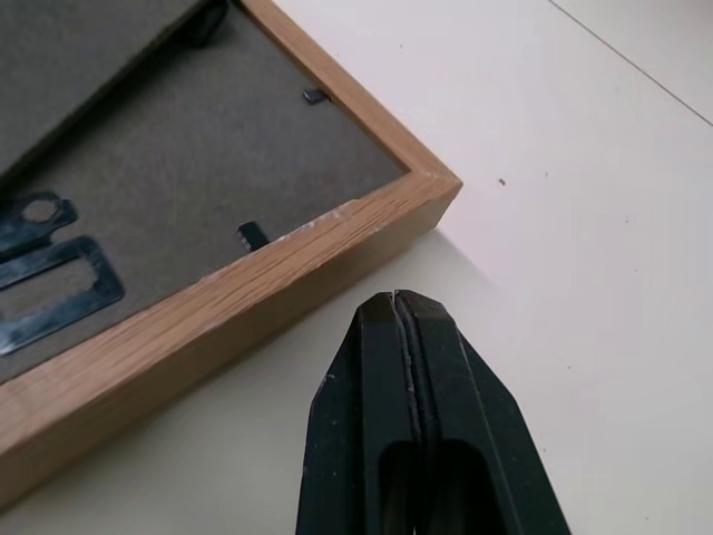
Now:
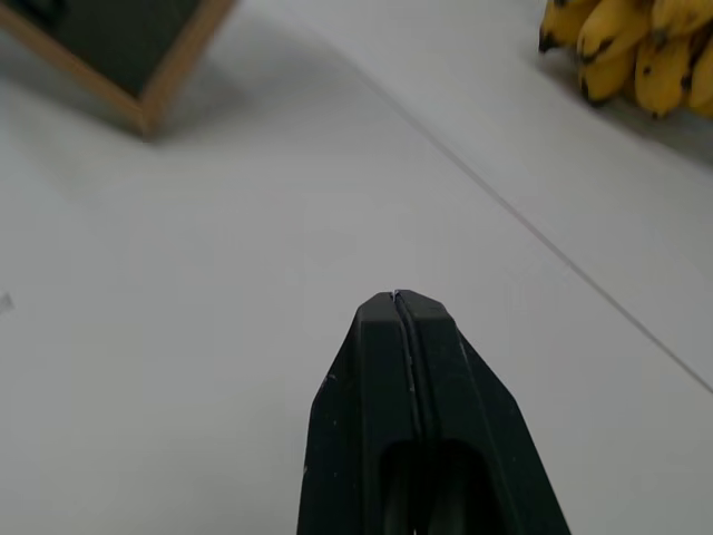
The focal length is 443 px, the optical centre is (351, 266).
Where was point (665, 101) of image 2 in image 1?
out of view
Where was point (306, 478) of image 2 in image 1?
on the gripper
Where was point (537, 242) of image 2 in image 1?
[662, 85]
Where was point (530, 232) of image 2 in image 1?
[653, 75]
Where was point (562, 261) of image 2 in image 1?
[691, 106]
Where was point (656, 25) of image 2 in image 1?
out of view
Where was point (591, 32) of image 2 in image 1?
out of view
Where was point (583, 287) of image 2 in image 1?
out of view
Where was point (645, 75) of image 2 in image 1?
out of view
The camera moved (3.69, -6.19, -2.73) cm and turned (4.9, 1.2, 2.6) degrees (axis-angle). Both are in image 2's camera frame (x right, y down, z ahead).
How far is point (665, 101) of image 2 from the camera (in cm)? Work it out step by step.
Match in image 1: out of view, so can't triangulate
Depth by eye ≈ 29.5 cm
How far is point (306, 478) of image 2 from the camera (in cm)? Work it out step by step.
Match in image 1: it moves with the camera, so can't triangulate
Depth by eye ≈ 5.7 cm
